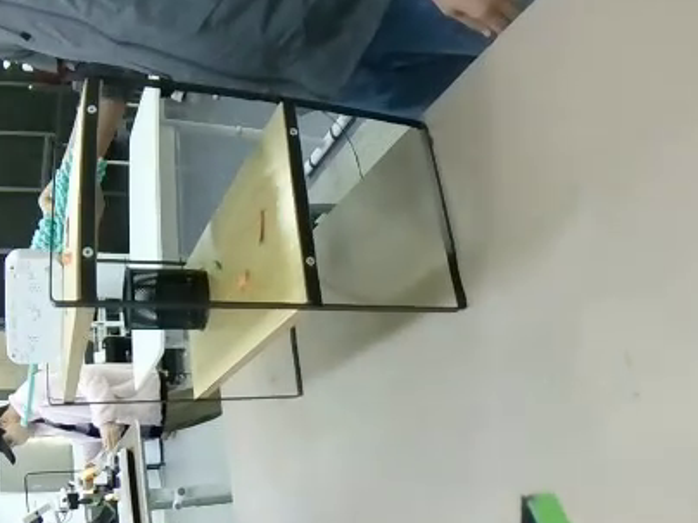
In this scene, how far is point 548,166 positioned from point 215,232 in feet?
1.36

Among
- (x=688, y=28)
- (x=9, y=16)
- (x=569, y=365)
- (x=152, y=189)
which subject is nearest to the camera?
(x=688, y=28)

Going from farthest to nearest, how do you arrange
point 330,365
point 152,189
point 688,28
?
point 152,189 > point 330,365 > point 688,28

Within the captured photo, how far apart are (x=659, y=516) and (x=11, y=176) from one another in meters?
6.07

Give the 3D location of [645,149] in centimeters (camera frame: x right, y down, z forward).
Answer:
(20.8, -8.3, 40.1)

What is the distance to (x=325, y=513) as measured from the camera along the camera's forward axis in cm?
80.7

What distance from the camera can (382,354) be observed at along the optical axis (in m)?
0.70

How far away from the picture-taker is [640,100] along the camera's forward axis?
404 millimetres

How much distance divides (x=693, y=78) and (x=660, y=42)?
40 millimetres

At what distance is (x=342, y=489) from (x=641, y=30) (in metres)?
0.64

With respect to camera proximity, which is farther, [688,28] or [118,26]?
[118,26]

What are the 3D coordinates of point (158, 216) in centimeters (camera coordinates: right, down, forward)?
(-64.5, -16.1, 204.5)

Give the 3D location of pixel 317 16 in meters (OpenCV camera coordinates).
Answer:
(-0.036, -0.290, 0.696)

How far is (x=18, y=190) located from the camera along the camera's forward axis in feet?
17.39

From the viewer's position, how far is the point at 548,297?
0.48 metres

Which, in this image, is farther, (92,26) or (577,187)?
(92,26)

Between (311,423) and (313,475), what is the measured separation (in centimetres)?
7.6

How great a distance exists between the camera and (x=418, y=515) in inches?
24.26

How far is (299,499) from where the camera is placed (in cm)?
88.5

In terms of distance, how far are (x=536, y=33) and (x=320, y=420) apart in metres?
0.57

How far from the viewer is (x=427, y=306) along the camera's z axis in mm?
623

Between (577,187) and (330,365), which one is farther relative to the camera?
(330,365)

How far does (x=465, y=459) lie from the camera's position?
21.92 inches
